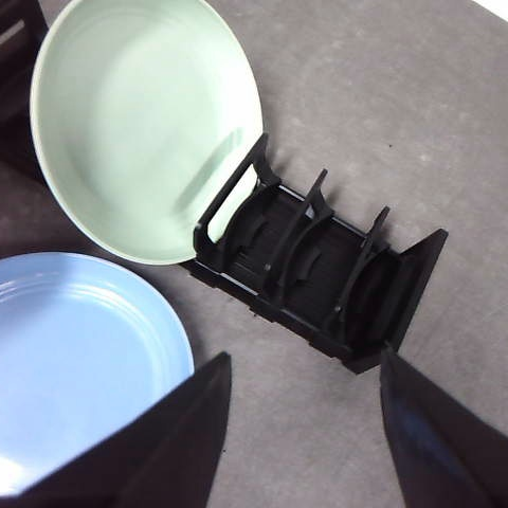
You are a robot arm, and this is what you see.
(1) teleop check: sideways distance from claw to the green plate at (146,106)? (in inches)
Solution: My estimate is 5 inches to the left.
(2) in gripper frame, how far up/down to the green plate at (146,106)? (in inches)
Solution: The gripper's vertical error to the green plate at (146,106), expressed in its own frame, is 2 inches up.
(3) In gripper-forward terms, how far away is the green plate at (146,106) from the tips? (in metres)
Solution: Roughly 0.27 metres.
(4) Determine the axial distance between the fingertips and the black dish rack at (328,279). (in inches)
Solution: Close to 11 inches.
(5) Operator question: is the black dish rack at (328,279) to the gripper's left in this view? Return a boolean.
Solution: False
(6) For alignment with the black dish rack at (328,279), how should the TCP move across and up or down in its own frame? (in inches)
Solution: Move 1 inch to the right and 4 inches down.
